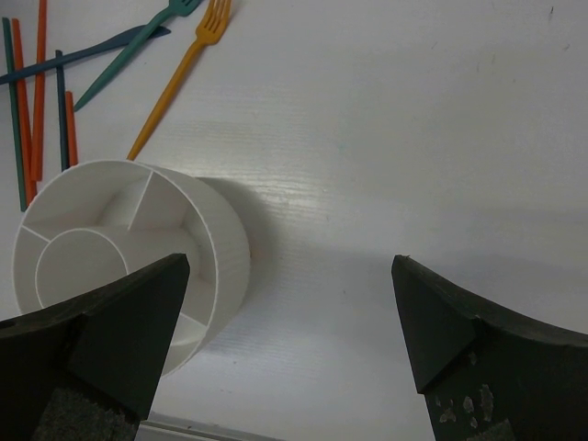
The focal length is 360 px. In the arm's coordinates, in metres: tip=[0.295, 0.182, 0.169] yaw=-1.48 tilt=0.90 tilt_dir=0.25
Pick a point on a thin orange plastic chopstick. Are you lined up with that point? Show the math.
Thin orange plastic chopstick: pixel (41, 32)
Spot straight below the gripper: (331, 243)
Offset right in the picture: about -0.272 m
Offset up in the picture: about 0.196 m
Picture right, in the arm's axes = (cos(yaw), sin(yaw)) = (cos(-1.48), sin(-1.48)) = (0.091, -0.996)
Picture up, in the arm's axes = (-sin(yaw), cos(yaw)) = (0.996, 0.091)
Move = offset right * picture right + offset up * picture up = -0.272 * (0.091, -0.996) + 0.196 * (0.996, 0.091) = (0.170, 0.289) m
New position = tip + move = (0.295, 0.182) + (0.170, 0.289) = (0.465, 0.471) m
Distance to move = sqrt(0.170^2 + 0.289^2) = 0.335 m
Lined up (within 0.02 m)? 0.335 >= 0.02, so no
